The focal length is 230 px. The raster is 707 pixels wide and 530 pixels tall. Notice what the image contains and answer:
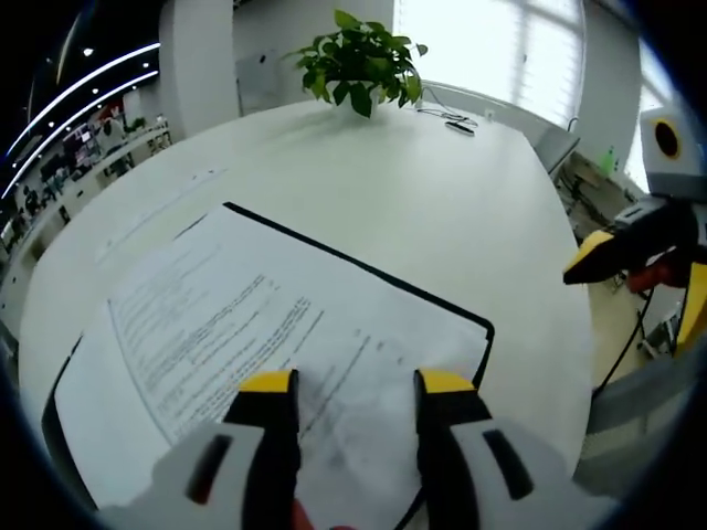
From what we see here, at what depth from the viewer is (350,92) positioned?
0.480 m

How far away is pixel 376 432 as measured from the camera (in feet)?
0.318

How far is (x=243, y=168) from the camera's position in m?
0.341

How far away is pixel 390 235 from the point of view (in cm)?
22.1

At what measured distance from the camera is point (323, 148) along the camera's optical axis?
0.395 meters

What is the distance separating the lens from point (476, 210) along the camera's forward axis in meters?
0.265

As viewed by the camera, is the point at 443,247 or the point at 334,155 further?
the point at 334,155

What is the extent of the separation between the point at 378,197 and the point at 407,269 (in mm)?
117

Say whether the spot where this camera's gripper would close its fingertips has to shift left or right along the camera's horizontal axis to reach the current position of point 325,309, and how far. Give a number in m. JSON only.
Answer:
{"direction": "left", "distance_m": 0.024}

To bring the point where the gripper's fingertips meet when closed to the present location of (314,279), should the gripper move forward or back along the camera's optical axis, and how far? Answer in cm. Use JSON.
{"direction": "forward", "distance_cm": 5.3}

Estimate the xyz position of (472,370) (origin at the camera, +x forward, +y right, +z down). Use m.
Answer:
(0.120, 0.071, 0.065)

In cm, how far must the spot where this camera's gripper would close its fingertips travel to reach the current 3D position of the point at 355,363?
1.1

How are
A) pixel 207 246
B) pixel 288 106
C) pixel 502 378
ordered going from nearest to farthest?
pixel 502 378 → pixel 207 246 → pixel 288 106

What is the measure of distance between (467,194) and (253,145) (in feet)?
1.466

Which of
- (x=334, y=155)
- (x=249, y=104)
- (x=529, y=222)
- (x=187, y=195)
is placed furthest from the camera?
(x=249, y=104)

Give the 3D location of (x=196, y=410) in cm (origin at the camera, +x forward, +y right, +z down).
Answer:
(9.4, -9.6, 8.7)

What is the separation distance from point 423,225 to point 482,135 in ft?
2.324

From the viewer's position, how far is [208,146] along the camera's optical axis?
19.07 inches

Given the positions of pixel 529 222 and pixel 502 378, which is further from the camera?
pixel 529 222

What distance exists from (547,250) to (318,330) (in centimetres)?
28.3

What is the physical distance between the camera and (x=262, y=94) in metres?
2.305

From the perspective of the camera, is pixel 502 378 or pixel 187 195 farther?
pixel 187 195

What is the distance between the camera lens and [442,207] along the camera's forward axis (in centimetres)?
26.2

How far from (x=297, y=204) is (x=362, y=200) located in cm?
7.5

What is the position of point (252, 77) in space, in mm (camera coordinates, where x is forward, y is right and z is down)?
(2144, -1401, -2533)

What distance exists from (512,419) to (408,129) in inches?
25.40

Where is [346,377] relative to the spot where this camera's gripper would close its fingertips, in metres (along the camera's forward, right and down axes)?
(0.004, -0.009, 0.004)
